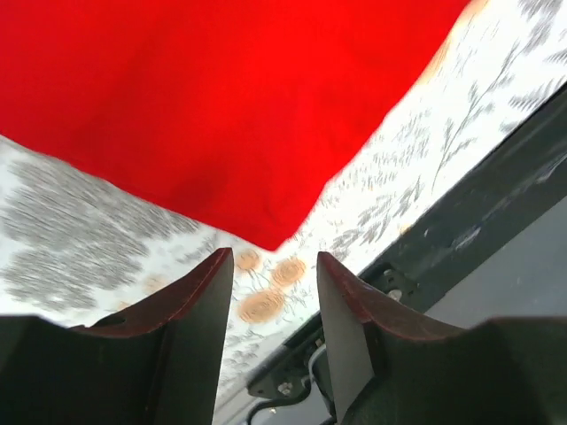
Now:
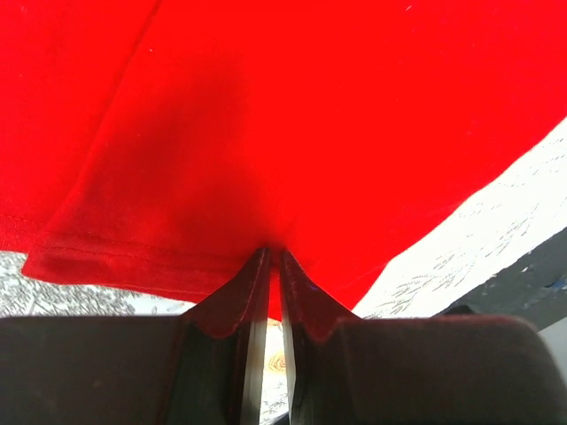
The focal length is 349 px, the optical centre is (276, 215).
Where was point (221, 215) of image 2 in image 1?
[210, 172]
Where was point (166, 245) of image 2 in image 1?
[174, 195]
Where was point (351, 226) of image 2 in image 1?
[294, 182]
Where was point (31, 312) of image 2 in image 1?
[74, 246]
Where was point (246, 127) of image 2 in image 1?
[228, 113]
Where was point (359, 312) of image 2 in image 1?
[307, 261]
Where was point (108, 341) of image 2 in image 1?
on the gripper
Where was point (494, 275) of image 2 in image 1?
[403, 236]
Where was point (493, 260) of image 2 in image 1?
[399, 221]
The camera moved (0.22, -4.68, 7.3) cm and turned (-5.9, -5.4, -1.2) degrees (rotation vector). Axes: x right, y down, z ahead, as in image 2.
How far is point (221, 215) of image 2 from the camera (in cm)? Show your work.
Same point in image 1: (210, 172)
Lens distortion: small
Without the rotation = (210, 172) rotated by (5.9, 5.4, 1.2) degrees = (244, 135)
Disparity in y = 135 - 215 = -80 px
Pixels from centre = 135 - 215 = -80 px
Depth = (focal length * move down - pixels from centre * move ahead) / disparity = (349 * (-4.68) - (-80) * 7.3) / (-80) = (-1633.32 - (-584)) / (-80) = -1049.32 / (-80) = 13.1 cm
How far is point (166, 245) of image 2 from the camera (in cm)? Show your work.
Same point in image 1: (174, 195)
Lens distortion: small
Without the rotation = (174, 195) rotated by (5.9, 5.4, 1.2) degrees = (209, 158)
Disparity in y = 158 - 245 = -87 px
Pixels from centre = 158 - 215 = -57 px
Depth = (focal length * move down - pixels from centre * move ahead) / disparity = (349 * (-4.68) - (-57) * 7.3) / (-87) = (-1633.32 - (-416.1)) / (-87) = -1217.22 / (-87) = 14.0 cm
